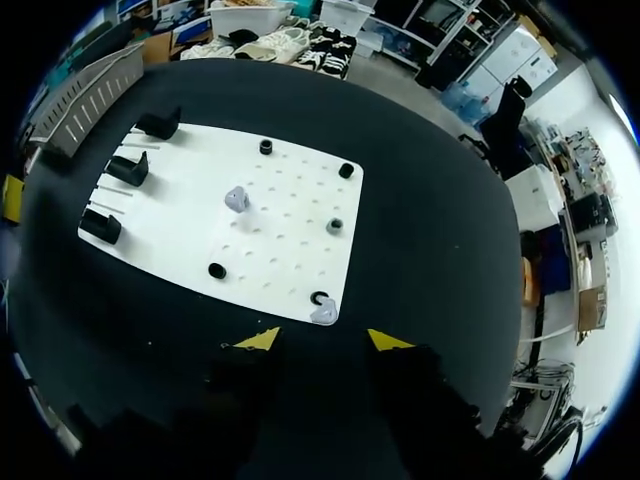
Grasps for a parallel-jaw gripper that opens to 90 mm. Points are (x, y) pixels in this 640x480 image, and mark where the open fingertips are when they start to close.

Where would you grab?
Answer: [[217, 219], [261, 203]]

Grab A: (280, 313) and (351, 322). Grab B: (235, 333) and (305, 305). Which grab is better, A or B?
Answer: A

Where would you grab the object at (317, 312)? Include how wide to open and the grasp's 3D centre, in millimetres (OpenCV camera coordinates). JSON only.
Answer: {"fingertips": [[294, 302], [342, 310]], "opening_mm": 38, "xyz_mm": [-4, 42, 157]}

